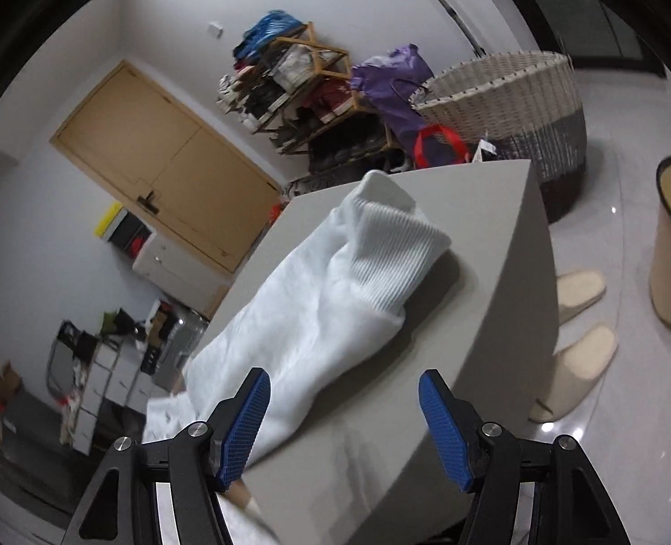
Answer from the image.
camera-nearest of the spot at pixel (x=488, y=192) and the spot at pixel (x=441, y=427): The spot at pixel (x=441, y=427).
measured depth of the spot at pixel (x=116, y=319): 1259 mm.
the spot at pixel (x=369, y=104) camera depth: 805 mm.
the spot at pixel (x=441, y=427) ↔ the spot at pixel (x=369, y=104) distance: 961 mm.
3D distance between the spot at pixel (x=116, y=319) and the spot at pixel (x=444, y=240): 1787 mm.
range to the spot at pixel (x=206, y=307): 1416 mm.
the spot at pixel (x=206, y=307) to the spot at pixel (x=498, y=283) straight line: 1528 mm.
